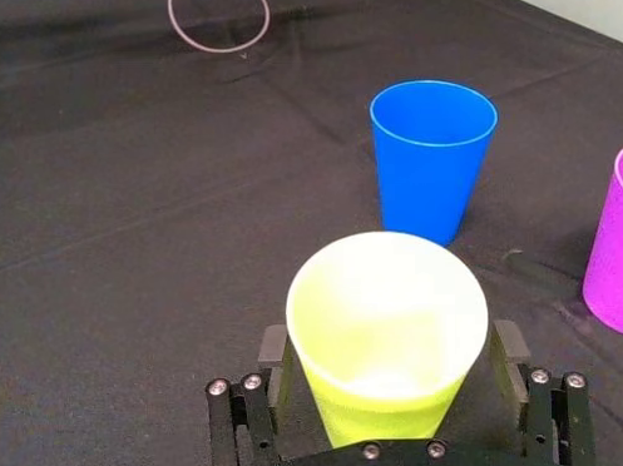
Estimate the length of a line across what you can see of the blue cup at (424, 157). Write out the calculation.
True size ≈ 5.5 cm
Endpoints: (373, 142), (478, 173)
Apparent size = √((478 − 373)² + (173 − 142)²) = 109 px
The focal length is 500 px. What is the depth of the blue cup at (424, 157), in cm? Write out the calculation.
Depth = focal length × true size / apparent size = 500 × 5.5 / 109 = 25.2 cm
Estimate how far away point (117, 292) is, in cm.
26.3
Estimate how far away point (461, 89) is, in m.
0.270
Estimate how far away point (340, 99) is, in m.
0.422
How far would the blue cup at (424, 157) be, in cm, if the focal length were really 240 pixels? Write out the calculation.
Depth = focal length × true size / apparent size = 240 × 5.5 / 109 = 12.1 cm
